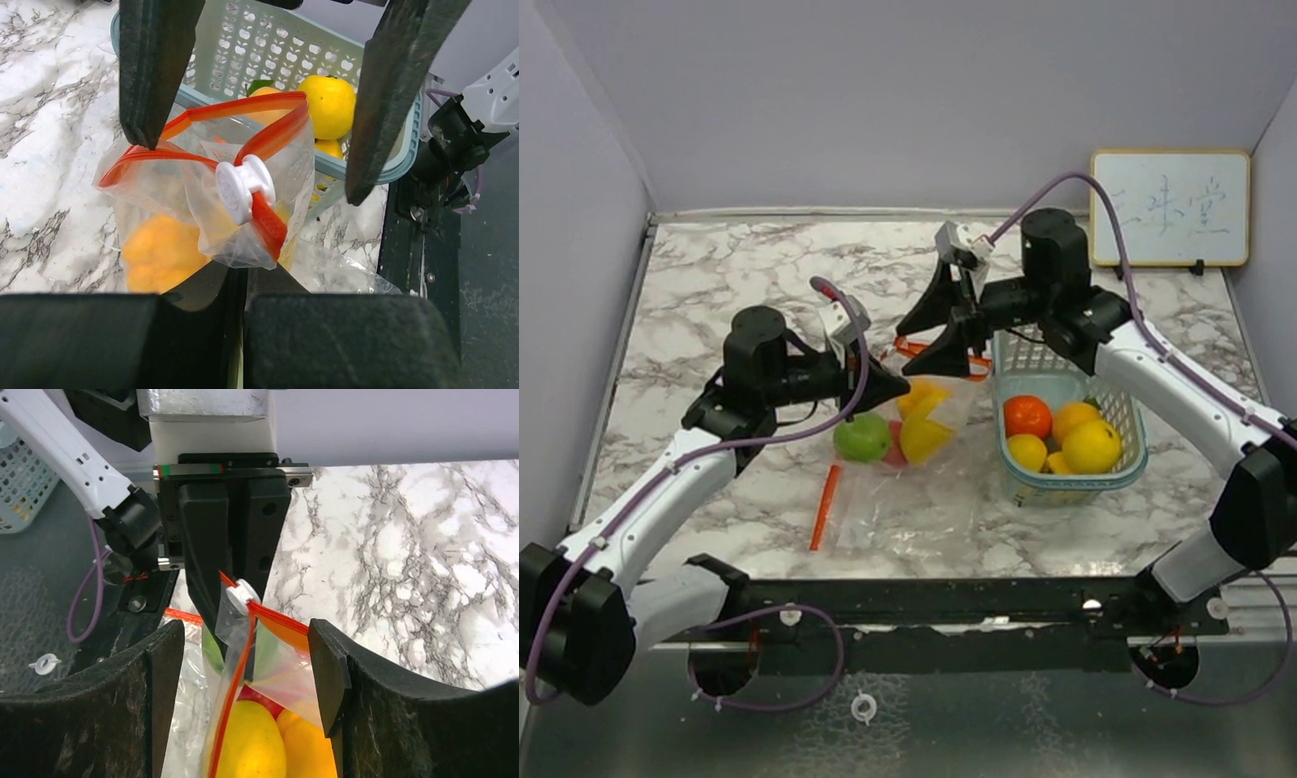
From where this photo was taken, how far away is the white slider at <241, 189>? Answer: 78 mm
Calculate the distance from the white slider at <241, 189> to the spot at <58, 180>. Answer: 370 mm
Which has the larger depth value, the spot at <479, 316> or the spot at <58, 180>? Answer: The spot at <479, 316>
